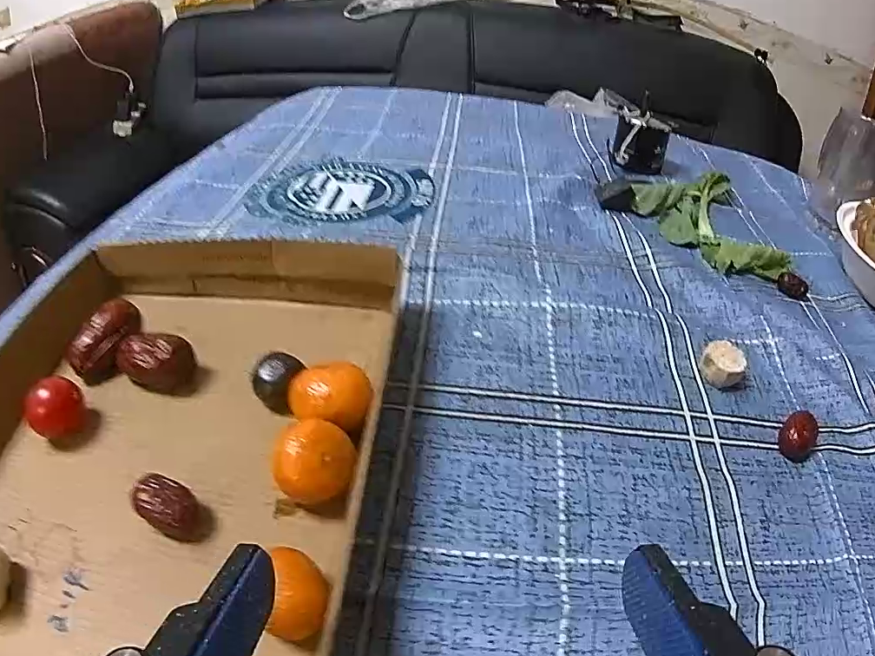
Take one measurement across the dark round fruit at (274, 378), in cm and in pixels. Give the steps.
True span ~ 2.5 cm
Edges: (265, 404), (285, 352)
Span in pixels = sqrt((285 - 265)**2 + (404 - 352)**2) = 56 px
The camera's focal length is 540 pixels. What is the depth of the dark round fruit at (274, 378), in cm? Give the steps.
Depth = focal length * true span / span in pixels = 540 * 2.5 / 56 = 24.1 cm
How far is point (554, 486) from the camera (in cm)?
22.6
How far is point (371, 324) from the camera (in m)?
0.291
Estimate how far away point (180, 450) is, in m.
0.217
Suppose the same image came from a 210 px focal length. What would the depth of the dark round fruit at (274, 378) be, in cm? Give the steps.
Depth = focal length * true span / span in pixels = 210 * 2.5 / 56 = 9.4 cm
